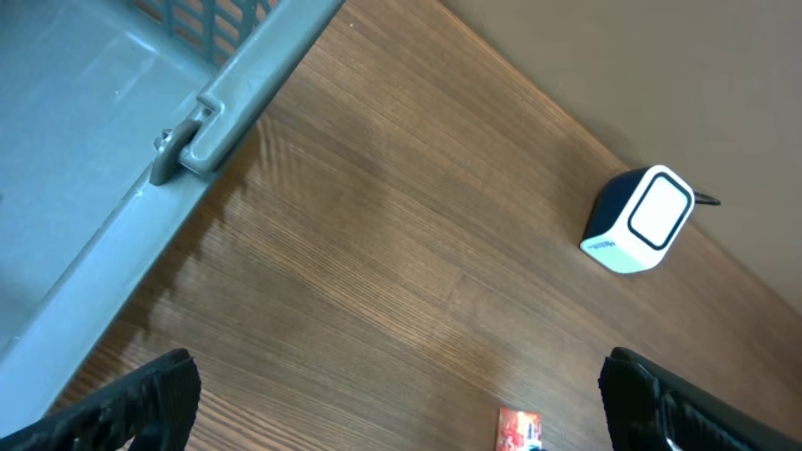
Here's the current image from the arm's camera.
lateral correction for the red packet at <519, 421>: right
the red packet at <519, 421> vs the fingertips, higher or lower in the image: lower
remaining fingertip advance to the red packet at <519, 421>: 0.247 metres
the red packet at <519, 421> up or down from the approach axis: down
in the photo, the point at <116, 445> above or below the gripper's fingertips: below
